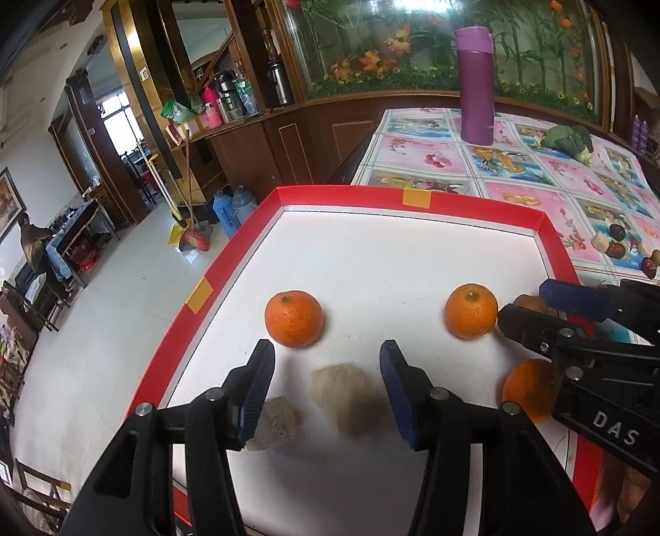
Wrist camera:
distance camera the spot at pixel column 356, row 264 19 cm
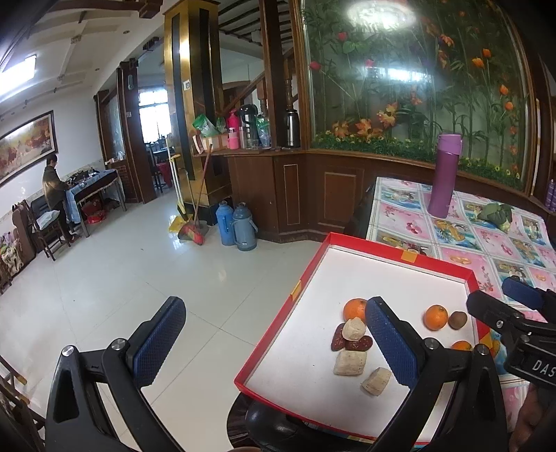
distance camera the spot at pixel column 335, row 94 121 cm
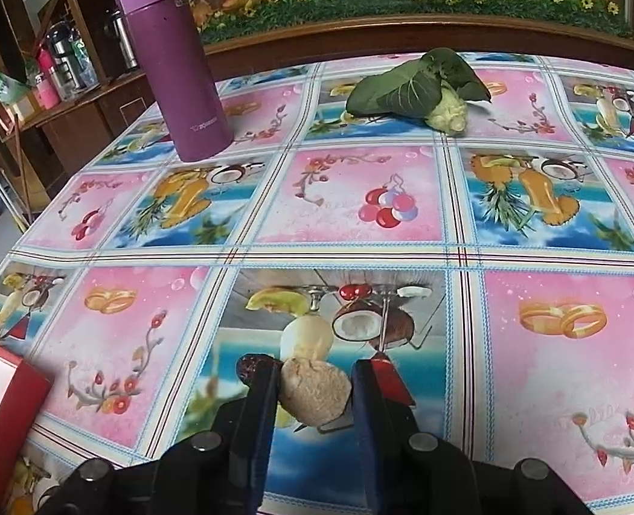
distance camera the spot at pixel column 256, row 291 22 cm
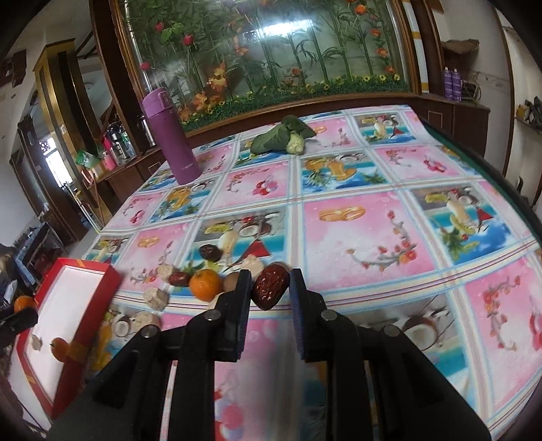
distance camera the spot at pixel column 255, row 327 16 cm
